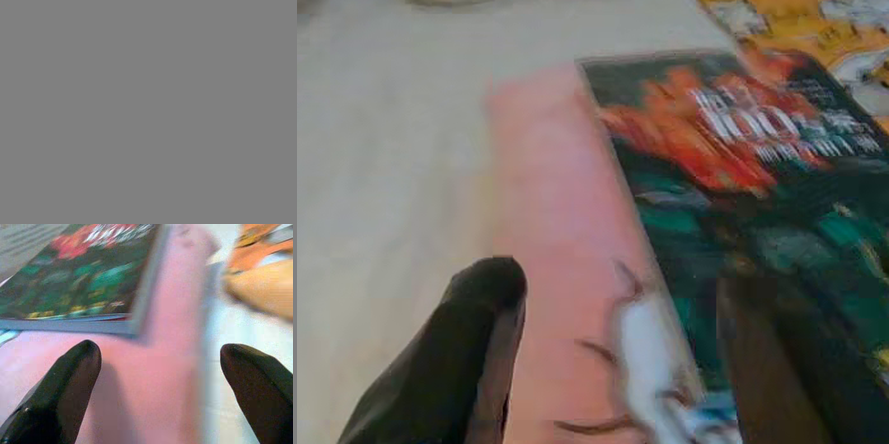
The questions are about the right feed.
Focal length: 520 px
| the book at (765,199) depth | 0.225 meters |
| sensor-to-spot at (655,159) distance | 0.246 meters |
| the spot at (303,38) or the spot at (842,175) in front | the spot at (842,175) |
